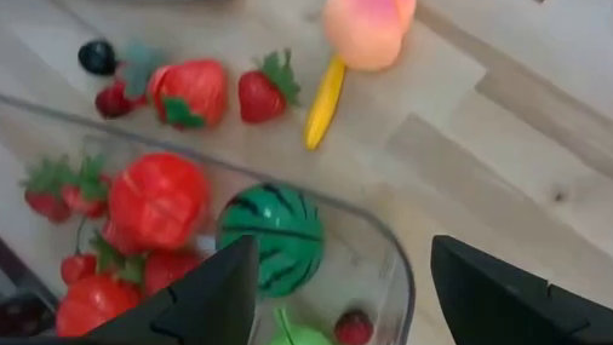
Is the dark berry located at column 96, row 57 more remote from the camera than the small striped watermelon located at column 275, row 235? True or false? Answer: true
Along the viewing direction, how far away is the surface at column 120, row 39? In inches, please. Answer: 11.7 in
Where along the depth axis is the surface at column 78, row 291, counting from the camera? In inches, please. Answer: 9.9 in
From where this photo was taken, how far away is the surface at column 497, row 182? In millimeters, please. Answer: 221 mm
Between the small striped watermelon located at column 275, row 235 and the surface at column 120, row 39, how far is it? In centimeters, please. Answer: 20.5 cm
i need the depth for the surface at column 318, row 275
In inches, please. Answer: 9.8 in
